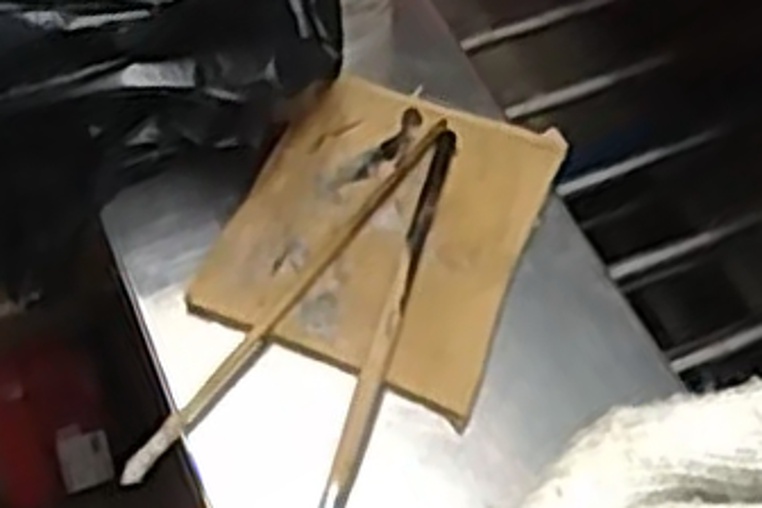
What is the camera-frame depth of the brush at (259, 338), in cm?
69.7
